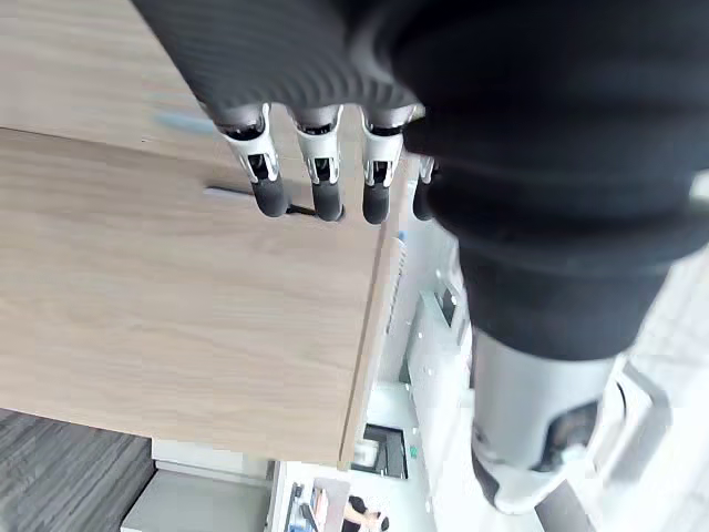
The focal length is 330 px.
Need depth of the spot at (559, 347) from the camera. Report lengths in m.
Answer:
I'd say 0.052 m.
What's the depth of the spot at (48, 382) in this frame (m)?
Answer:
The depth is 0.534 m.
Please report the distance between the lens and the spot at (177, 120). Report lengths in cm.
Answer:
Around 39.1 cm.
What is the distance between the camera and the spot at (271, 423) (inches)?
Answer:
It's roughly 21.6 in from the lens.
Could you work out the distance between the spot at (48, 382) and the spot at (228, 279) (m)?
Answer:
About 0.364 m.
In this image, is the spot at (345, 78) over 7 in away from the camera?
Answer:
no
